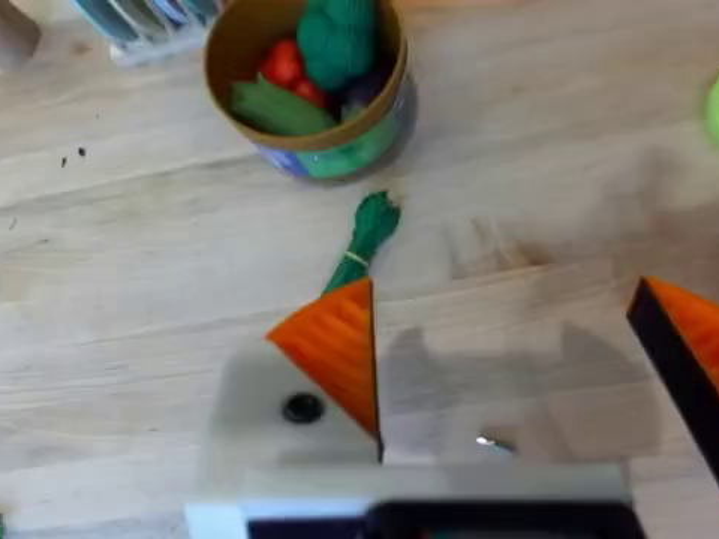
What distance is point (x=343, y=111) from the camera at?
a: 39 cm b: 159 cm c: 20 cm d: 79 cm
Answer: a: 39 cm
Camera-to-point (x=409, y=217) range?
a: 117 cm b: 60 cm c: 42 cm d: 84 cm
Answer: c: 42 cm
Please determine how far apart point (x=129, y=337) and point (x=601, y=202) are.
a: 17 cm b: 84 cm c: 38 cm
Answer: c: 38 cm
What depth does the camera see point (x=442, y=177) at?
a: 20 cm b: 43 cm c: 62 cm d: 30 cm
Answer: b: 43 cm
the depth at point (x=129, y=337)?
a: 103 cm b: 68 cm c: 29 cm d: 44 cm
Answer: d: 44 cm
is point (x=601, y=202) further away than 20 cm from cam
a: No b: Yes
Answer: b: Yes
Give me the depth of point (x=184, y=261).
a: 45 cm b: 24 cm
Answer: a: 45 cm
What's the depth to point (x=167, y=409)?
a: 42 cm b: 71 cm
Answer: a: 42 cm
